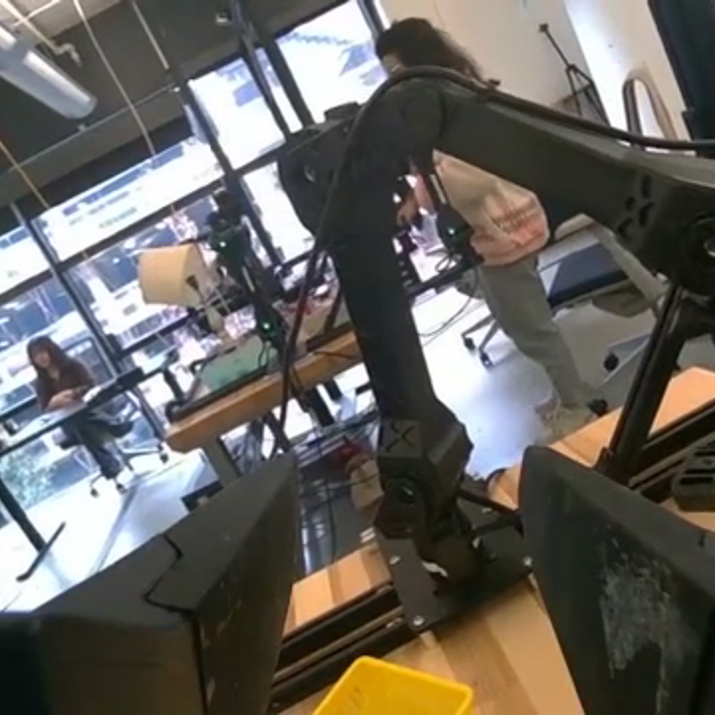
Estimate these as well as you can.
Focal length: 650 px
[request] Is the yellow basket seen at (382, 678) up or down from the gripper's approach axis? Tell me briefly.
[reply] Move down.
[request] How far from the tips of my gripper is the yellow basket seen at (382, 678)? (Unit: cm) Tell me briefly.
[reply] About 41.4 centimeters.
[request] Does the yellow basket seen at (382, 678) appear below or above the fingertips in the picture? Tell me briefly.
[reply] In the picture, the yellow basket seen at (382, 678) is below the fingertips.
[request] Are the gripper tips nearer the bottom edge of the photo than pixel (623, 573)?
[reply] No.
